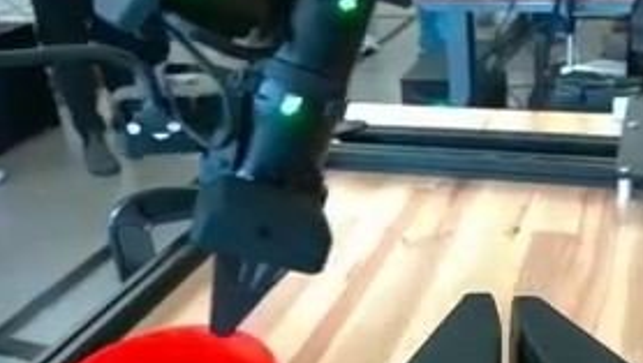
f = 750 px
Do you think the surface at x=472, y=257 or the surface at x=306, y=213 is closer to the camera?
The surface at x=306, y=213
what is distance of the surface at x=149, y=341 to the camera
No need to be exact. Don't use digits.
Forty-four centimetres
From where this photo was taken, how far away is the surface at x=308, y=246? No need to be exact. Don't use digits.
Thirty-five centimetres
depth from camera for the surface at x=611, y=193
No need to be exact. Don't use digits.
Sixty-four centimetres
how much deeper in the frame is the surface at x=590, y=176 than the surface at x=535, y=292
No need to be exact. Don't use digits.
Fourteen centimetres
